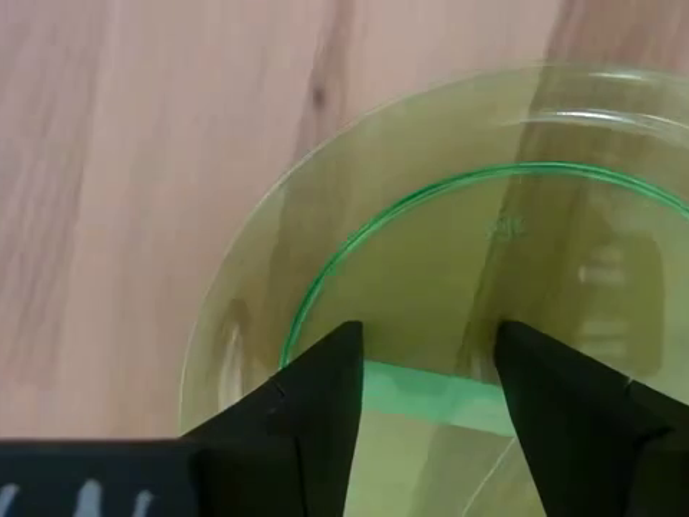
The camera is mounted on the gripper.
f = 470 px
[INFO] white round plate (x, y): no white round plate in this image
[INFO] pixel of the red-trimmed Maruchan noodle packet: not in this picture
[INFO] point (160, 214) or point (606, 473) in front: point (606, 473)
